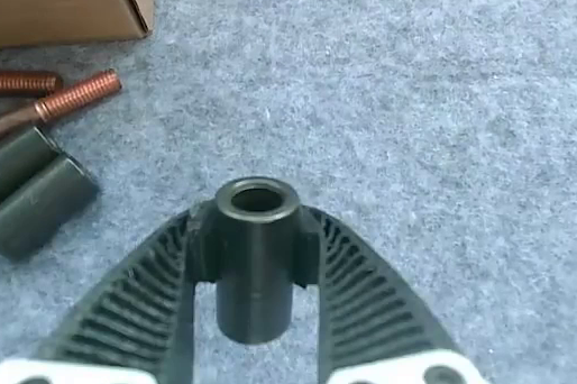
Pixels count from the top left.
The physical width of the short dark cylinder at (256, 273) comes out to 16 millimetres.
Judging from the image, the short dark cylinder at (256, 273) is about 39 millimetres long.
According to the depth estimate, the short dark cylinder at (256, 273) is 111 millimetres from the camera.
